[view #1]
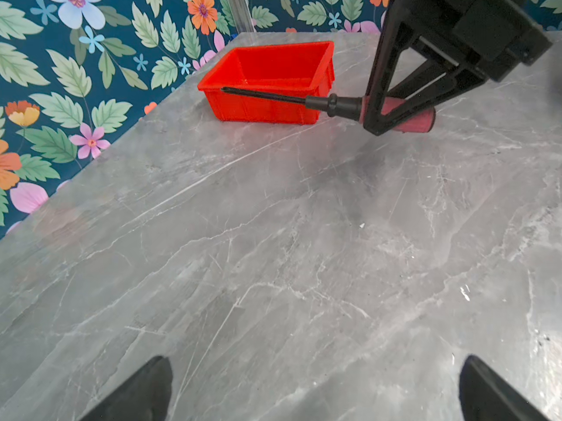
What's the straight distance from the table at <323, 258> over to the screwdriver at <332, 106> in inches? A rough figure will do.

Roughly 6 in in a straight line.

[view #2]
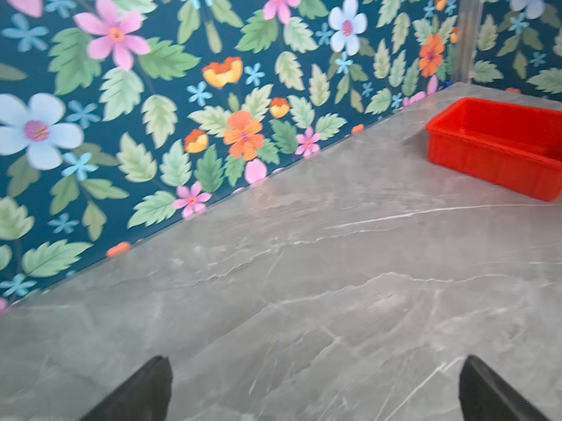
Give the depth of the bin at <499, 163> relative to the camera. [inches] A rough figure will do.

Close to 14 in.

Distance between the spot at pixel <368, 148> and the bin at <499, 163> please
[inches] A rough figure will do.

Close to 9 in.

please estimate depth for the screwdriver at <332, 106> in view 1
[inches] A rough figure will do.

Around 9 in.

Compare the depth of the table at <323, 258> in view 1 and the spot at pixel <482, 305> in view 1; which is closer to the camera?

The spot at pixel <482, 305> in view 1 is nearer.

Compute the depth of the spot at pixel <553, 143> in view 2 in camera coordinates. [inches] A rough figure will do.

Approximately 15 in.

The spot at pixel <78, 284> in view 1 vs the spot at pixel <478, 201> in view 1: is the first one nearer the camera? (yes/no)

No.

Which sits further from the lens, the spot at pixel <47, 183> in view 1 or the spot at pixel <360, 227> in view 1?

My answer is the spot at pixel <47, 183> in view 1.

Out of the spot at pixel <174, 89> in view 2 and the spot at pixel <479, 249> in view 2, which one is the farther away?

The spot at pixel <174, 89> in view 2 is further away.

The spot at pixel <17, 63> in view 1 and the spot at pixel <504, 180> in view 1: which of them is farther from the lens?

The spot at pixel <17, 63> in view 1 sits farther back.

